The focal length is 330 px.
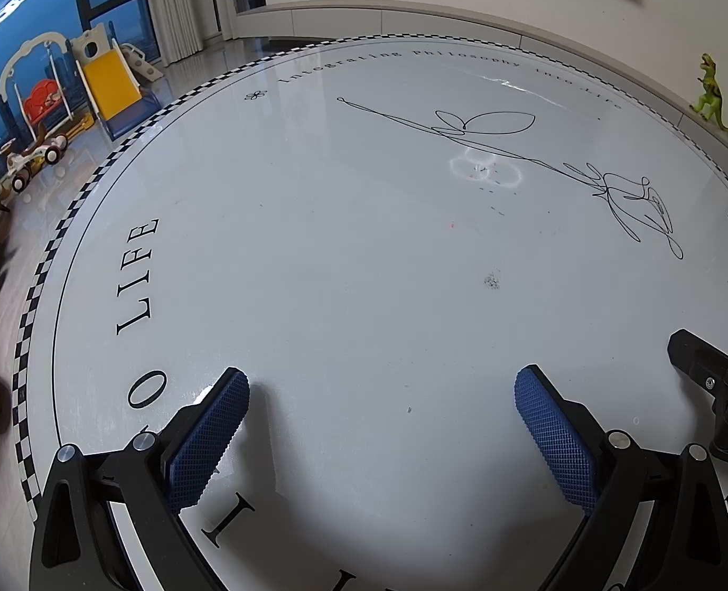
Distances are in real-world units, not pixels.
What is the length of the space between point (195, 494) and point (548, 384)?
0.108 m

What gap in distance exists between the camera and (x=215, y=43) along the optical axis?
2.452 meters

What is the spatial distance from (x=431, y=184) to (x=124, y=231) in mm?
199

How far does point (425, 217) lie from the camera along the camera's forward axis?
0.525 feet

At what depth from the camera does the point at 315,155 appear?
0.646ft

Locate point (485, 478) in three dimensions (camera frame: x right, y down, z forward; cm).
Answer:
(4.0, 6.3, 9.3)

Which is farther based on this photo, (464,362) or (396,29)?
(396,29)

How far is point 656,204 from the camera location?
0.550 ft

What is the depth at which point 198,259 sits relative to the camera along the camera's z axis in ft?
0.502

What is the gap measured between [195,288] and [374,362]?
0.093 meters

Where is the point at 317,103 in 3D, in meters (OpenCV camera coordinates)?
(-0.043, -0.165, 0.246)

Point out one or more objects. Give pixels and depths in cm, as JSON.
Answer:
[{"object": "round bench", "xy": [382, 269], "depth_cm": 14.3}, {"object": "round table", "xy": [329, 269], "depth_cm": 14.5}]

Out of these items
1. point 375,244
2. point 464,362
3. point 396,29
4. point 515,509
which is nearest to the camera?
point 515,509

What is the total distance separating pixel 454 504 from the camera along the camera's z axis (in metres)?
0.089

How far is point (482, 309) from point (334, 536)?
104 mm

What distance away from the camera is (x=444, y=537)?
0.271 ft

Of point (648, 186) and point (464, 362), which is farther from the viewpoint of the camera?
point (648, 186)

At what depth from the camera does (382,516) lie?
0.089 m
